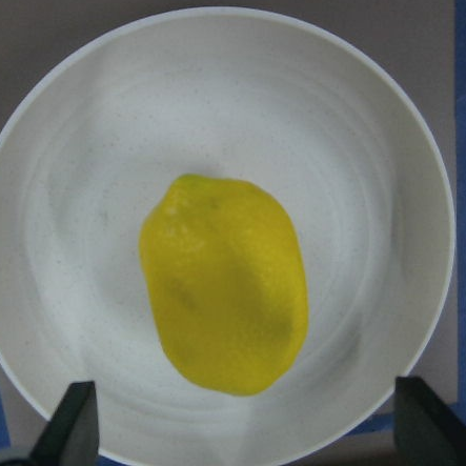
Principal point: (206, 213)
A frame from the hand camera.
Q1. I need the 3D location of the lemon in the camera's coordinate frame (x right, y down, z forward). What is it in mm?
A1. (5, 15, 159)

